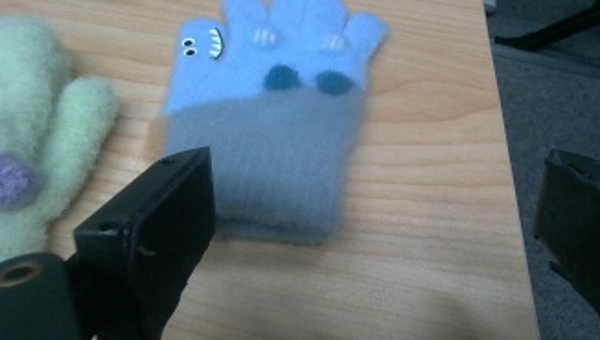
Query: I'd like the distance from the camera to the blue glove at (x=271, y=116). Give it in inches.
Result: 5.3in
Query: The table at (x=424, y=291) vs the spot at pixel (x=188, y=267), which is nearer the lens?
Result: the spot at pixel (x=188, y=267)
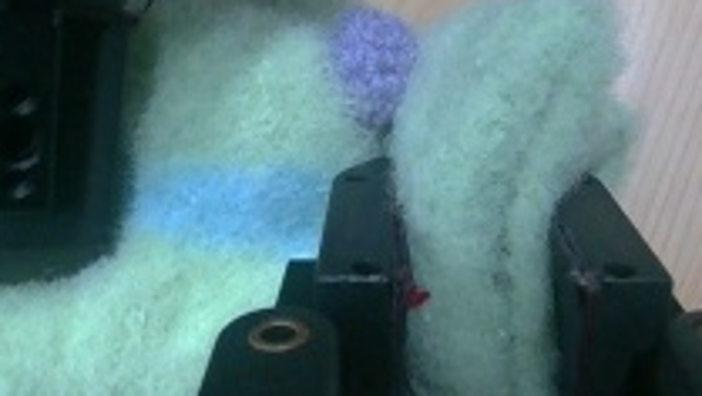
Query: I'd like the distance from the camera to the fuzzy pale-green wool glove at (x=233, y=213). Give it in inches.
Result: 4.1in
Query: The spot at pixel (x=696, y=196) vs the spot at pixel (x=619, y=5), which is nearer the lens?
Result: the spot at pixel (x=696, y=196)
